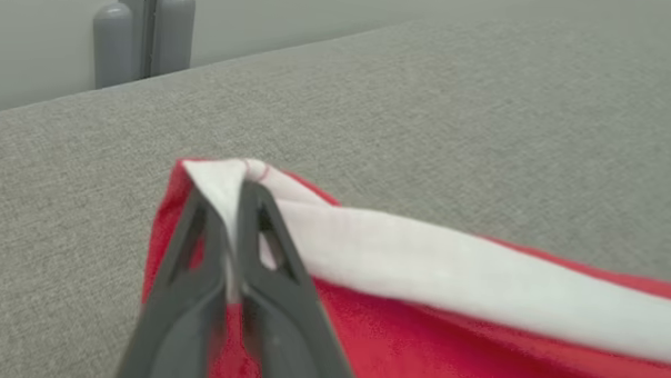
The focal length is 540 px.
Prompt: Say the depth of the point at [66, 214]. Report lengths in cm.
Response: It's roughly 19.0cm from the lens.

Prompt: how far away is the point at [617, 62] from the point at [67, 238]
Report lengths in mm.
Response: 406mm or so.

